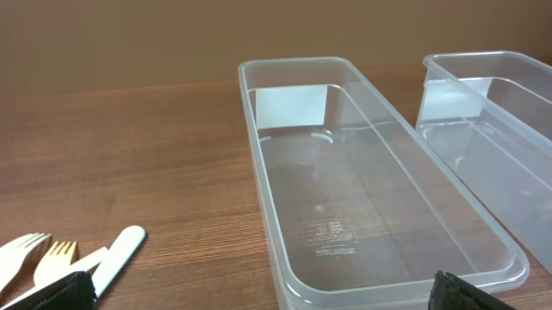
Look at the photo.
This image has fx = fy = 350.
Horizontally, is the gripper to the left or right of the white handle at (130,239) in the frame?
[A] right
[B] left
A
From the viewpoint of the camera, is the white handle at (130,239) to the right or left of the pale fork at (8,259)?
[A] right
[B] left
A
moving the gripper 11 centimeters forward: do the fingertips end up short of the pale fork at (8,259)?
[A] Yes
[B] No
A
